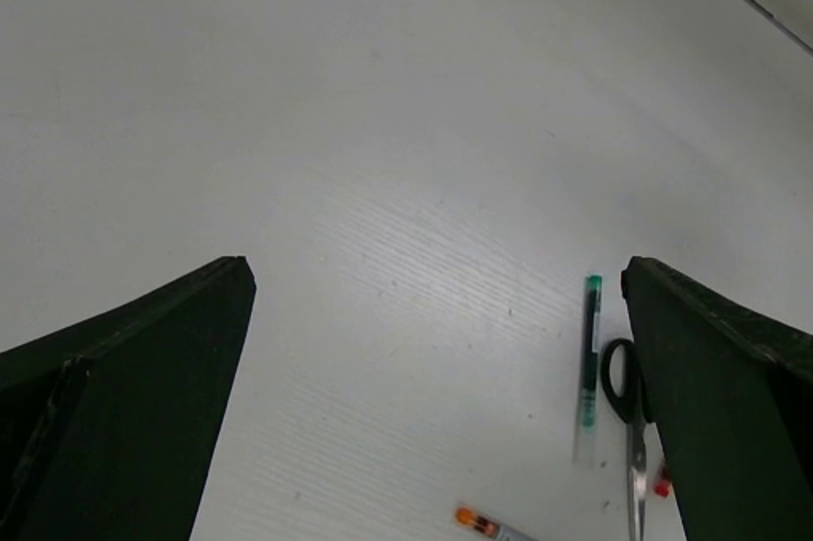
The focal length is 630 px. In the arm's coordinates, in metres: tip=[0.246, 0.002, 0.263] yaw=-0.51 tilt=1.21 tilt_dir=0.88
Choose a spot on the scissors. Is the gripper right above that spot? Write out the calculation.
Scissors: pixel (626, 400)
Where the gripper would land: (272, 337)
Offset right in the image ≈ 0.260 m
Offset up in the image ≈ -0.041 m
Image right, in the arm's axes = (cos(yaw), sin(yaw)) = (cos(-0.51), sin(-0.51)) = (0.873, -0.488)
Image up, in the arm's axes = (-sin(yaw), cos(yaw)) = (0.488, 0.873)
Move = offset right * image right + offset up * image up = 0.260 * (0.873, -0.488) + (-0.041) * (0.488, 0.873) = (0.207, -0.163) m
New position = tip + move = (0.246, 0.002) + (0.207, -0.163) = (0.453, -0.161) m
Distance to move = sqrt(0.207^2 + (-0.163)^2) = 0.263 m
Lined up (within 0.02 m)? 0.263 >= 0.02, so no
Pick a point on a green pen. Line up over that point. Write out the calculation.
Green pen: pixel (594, 284)
Where the gripper would land: (272, 337)
Offset right in the image ≈ 0.236 m
Offset up in the image ≈ 0.045 m
Image right, in the arm's axes = (cos(yaw), sin(yaw)) = (cos(-0.51), sin(-0.51)) = (0.873, -0.488)
Image up, in the arm's axes = (-sin(yaw), cos(yaw)) = (0.488, 0.873)
Move = offset right * image right + offset up * image up = 0.236 * (0.873, -0.488) + 0.045 * (0.488, 0.873) = (0.228, -0.076) m
New position = tip + move = (0.246, 0.002) + (0.228, -0.076) = (0.474, -0.074) m
Distance to move = sqrt(0.228^2 + (-0.076)^2) = 0.240 m
Lined up already (within 0.02 m)? 0.240 >= 0.02, so no
